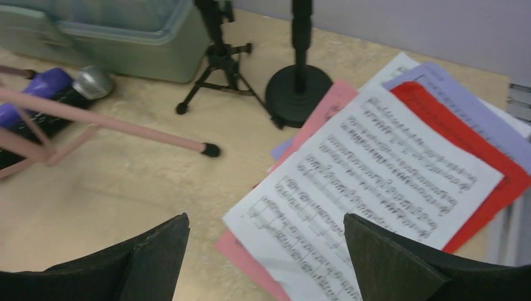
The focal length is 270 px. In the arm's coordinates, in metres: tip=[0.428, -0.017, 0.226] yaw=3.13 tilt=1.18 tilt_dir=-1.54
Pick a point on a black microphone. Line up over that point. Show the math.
Black microphone: at (299, 84)
Spot straight below the gripper: (282, 254)
Offset right in the image ~ 0.033 m
Offset up in the image ~ 0.225 m
Image right, in the arm's axes = (cos(yaw), sin(yaw)) = (cos(3.13), sin(3.13)) = (-1.000, 0.012)
Image up, in the arm's axes = (-sin(yaw), cos(yaw)) = (-0.012, -1.000)
Move = offset right * image right + offset up * image up = 0.033 * (-1.000, 0.012) + 0.225 * (-0.012, -1.000) = (-0.036, -0.225) m
New position = tip + move = (0.428, -0.017) + (-0.036, -0.225) = (0.392, -0.242) m
Length of the move = sqrt((-0.036)**2 + (-0.225)**2) = 0.228 m
Lined up already (within 0.02 m)? 0.228 >= 0.02, so no
